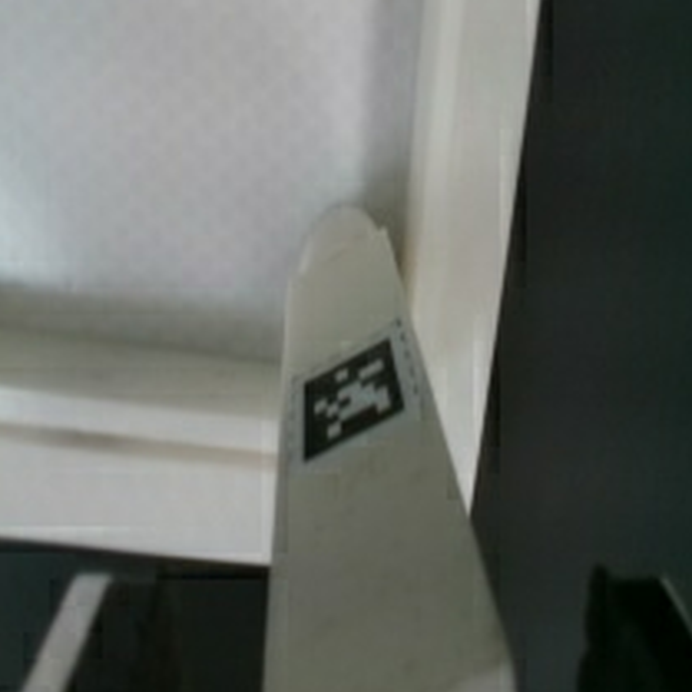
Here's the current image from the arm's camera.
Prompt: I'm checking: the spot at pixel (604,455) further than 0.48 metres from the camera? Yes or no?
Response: No

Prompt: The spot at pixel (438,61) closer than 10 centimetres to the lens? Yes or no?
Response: No

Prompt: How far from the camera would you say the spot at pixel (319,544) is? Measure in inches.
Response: About 3.2 inches from the camera.

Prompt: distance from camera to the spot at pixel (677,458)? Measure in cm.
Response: Depth: 21.3 centimetres.

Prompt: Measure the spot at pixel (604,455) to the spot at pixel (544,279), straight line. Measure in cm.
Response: That's roughly 5.2 centimetres.

